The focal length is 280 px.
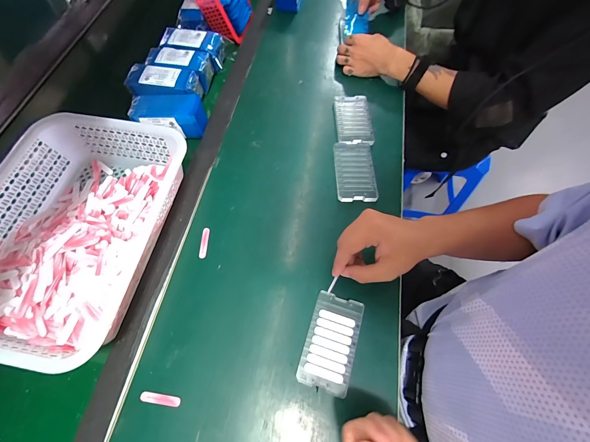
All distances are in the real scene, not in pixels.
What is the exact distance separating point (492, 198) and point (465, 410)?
213.3cm

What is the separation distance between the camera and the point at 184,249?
442 millimetres

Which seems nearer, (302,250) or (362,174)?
(302,250)

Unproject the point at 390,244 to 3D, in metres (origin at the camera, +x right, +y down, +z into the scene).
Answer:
(0.114, 0.028, 0.331)

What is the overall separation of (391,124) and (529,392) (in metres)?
0.48

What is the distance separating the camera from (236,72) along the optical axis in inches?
26.65

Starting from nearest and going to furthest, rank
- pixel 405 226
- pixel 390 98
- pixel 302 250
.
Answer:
pixel 405 226 < pixel 302 250 < pixel 390 98

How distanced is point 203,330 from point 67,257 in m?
0.21

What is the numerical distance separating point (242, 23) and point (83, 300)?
0.67 m

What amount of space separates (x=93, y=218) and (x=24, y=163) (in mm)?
168

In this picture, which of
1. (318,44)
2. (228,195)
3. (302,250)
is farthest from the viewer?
(318,44)

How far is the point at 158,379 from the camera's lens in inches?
14.36

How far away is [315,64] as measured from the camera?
0.64m

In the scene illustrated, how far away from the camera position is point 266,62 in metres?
0.64

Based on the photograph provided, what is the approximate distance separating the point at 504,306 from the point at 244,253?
33.4 centimetres

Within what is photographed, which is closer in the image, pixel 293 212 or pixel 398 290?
pixel 398 290

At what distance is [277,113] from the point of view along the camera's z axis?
573 mm

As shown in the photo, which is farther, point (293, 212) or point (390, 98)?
point (390, 98)

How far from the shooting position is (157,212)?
0.44 metres

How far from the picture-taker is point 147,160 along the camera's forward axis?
50.9cm

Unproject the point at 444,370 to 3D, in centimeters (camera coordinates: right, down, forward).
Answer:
(17.8, 17.7, 33.0)

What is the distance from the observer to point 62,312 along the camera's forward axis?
362mm

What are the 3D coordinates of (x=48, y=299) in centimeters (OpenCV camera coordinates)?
(-32.3, 10.3, 36.3)
